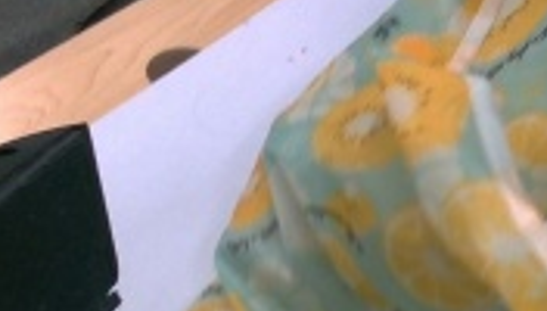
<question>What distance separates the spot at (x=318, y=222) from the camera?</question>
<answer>About 28.6 cm.</answer>
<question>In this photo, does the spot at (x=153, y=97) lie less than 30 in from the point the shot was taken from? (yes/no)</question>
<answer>Yes.</answer>
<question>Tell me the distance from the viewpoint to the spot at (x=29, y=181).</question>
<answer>About 7.7 cm.</answer>
